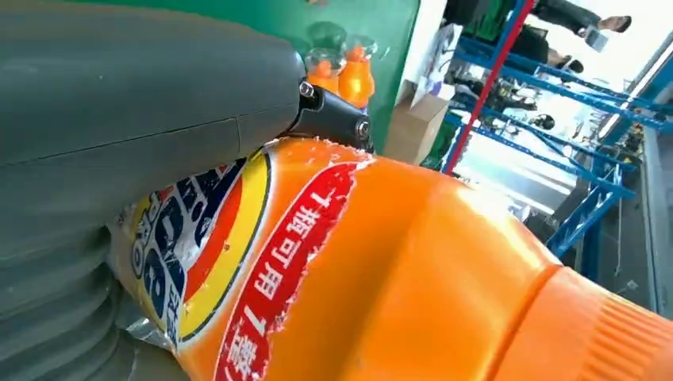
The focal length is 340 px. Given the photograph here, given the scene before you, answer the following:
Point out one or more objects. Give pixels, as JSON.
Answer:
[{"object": "label", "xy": [198, 230]}]

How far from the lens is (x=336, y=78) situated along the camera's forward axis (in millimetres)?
519
